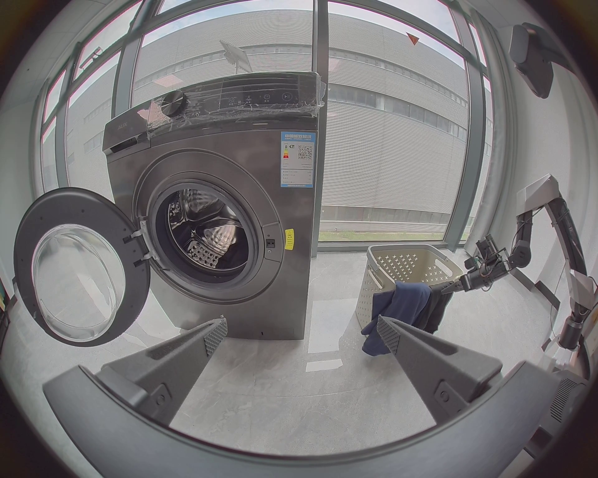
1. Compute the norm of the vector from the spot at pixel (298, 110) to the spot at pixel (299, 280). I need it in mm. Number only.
399
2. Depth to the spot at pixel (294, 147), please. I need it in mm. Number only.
286
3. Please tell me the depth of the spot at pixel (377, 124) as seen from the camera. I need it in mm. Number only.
893
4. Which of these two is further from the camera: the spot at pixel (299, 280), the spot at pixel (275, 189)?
spot at pixel (299, 280)
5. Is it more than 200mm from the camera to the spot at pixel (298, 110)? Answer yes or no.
yes
